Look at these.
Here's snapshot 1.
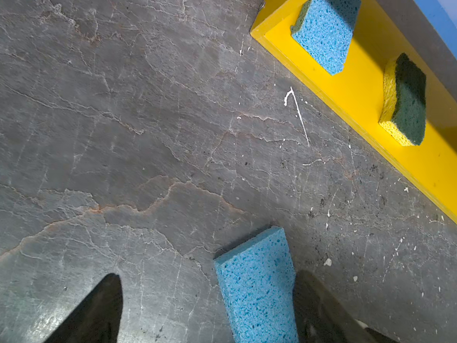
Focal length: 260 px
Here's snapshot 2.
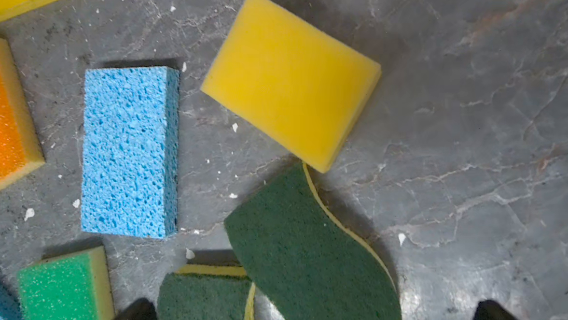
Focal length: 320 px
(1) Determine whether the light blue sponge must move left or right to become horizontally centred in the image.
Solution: right
